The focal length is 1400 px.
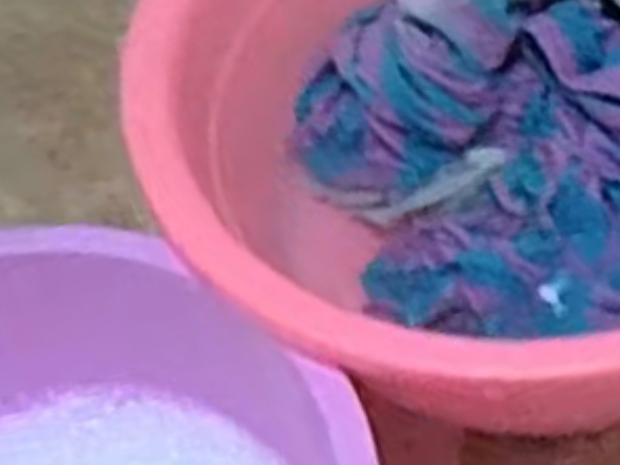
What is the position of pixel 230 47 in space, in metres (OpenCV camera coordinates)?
(-0.047, -0.114, 0.882)

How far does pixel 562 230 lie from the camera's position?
88.1 centimetres

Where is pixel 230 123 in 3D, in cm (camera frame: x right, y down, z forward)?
(-4.7, -6.7, 88.4)

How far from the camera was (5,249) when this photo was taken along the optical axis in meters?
0.904

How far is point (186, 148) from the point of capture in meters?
0.845

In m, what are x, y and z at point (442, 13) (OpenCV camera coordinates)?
(0.085, -0.141, 0.901)

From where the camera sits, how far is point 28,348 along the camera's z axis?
2.956 ft

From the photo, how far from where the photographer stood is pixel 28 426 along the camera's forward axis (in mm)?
875

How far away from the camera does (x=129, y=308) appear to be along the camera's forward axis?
2.989 feet

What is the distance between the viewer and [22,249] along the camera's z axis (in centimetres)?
90.4

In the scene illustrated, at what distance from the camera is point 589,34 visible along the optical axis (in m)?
0.936

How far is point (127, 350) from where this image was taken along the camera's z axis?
914mm

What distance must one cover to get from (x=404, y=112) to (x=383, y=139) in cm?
2.3
